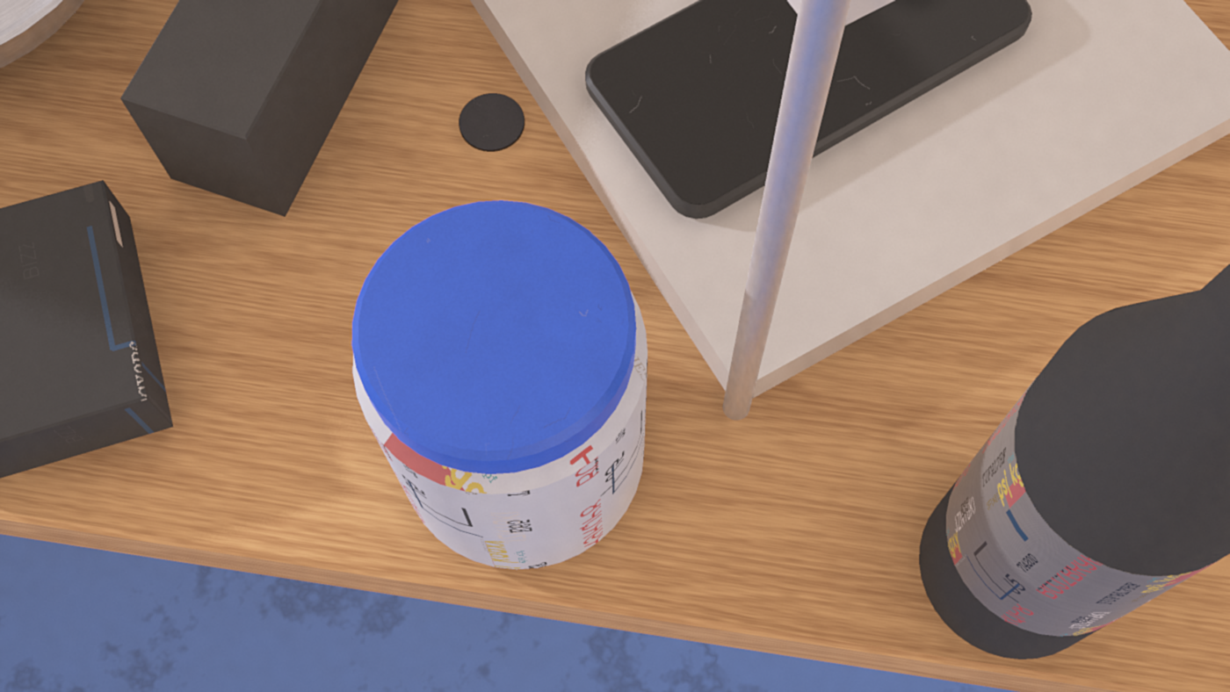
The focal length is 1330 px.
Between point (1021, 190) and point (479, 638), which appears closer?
point (1021, 190)

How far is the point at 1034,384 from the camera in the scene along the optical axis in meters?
0.320

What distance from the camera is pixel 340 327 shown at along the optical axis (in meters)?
0.463

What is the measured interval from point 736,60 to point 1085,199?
5.16 inches

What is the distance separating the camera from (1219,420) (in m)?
0.259

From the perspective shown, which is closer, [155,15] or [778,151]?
[778,151]

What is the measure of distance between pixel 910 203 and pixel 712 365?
0.089 metres

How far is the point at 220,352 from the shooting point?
18.09 inches

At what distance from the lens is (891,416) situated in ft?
1.471

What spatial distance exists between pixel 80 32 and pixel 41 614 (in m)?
0.816

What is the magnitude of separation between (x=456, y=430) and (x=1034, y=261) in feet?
0.785

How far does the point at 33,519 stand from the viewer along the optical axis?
43.8 cm

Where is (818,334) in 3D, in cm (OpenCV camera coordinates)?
(6.8, -0.4, 44.1)

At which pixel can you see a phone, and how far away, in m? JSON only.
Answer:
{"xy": [733, 75], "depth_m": 0.471}

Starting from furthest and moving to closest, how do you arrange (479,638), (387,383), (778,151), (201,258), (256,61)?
(479,638) → (201,258) → (256,61) → (387,383) → (778,151)

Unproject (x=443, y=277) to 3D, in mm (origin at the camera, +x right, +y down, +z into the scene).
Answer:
(-45, -18, 348)

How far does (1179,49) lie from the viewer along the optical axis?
0.484 meters

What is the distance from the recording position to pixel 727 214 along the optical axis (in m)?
0.459
